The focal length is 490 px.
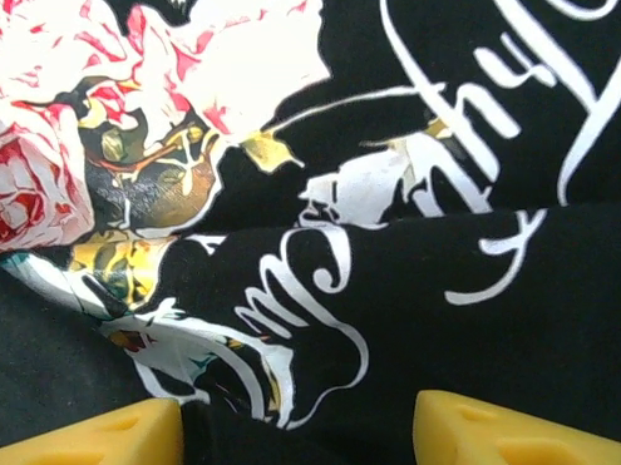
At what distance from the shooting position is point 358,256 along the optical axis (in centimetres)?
11.1

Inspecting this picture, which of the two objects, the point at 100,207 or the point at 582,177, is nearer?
the point at 582,177

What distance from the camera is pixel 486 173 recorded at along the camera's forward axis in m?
0.119

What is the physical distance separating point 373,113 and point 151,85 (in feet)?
0.202

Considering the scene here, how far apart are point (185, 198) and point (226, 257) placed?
0.028 m

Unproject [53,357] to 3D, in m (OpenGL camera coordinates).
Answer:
(-0.062, -0.030, -0.115)

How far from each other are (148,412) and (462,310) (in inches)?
2.69

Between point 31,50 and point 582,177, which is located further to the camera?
point 31,50

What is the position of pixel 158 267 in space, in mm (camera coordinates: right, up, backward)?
(-36, -8, -116)

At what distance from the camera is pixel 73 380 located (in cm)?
11.4

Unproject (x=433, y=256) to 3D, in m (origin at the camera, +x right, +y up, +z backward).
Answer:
(0.027, -0.005, -0.109)

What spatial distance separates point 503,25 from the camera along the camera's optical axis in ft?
0.378

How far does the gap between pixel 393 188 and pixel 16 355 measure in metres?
0.100

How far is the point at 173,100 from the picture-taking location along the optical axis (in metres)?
0.133

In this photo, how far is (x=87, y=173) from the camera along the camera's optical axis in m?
0.139

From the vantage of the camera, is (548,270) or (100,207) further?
(100,207)

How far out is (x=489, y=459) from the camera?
0.218 ft

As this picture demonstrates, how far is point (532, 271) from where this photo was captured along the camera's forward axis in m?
0.108

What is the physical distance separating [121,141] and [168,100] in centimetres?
1.8

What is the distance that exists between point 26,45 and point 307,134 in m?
0.089

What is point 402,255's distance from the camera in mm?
110
